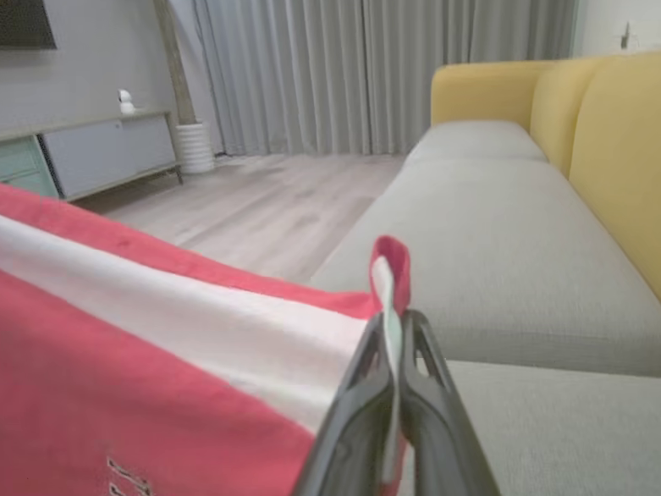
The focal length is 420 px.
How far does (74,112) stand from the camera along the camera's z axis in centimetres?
276.4

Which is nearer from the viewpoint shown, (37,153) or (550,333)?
(550,333)

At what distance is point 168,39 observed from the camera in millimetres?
3254

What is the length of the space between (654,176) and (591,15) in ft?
7.849

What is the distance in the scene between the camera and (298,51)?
3696 millimetres

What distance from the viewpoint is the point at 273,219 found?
2216mm

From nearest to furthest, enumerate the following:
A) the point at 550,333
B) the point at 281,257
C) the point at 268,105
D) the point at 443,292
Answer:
the point at 550,333, the point at 443,292, the point at 281,257, the point at 268,105

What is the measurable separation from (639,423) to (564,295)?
0.266 metres

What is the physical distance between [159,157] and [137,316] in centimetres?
307.0

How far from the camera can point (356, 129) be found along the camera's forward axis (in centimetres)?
377.8

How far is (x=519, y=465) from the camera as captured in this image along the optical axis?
27.9 centimetres

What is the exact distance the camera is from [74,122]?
93.26 inches

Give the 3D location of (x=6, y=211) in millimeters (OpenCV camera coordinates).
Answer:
(-105, -11, 151)

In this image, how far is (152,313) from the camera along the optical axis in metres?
0.125

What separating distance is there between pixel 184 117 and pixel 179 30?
2.307 ft

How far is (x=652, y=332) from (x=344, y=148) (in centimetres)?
354.5

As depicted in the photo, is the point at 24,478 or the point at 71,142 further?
the point at 71,142

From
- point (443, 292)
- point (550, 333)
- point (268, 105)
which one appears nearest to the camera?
point (550, 333)

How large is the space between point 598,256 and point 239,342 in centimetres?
71.4

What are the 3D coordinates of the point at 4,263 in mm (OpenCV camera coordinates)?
(-101, 5, 142)

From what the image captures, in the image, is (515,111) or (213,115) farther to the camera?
(213,115)

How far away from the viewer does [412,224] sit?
0.849 meters

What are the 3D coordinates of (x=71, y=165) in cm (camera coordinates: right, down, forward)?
(-130.2, -41.1, 234.6)
